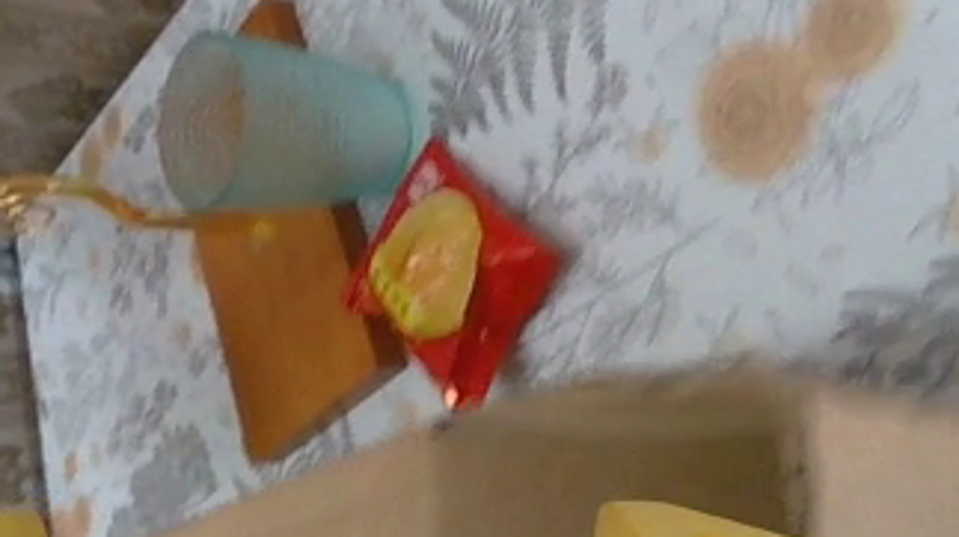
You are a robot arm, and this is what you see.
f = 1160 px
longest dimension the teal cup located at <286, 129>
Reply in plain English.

In real life, the teal cup located at <286, 129> is about 4.6 inches long.

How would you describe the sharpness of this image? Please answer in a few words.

Soft and somewhat blurry.

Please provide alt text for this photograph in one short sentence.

A teal cup, a red packet, a wooden slab and a gold-coloured fork lie on a patterned surface beside an open tan box.

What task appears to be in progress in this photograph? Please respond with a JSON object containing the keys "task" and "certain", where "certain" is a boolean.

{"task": "possibly moving tabletop items into or out of an open box", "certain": false}

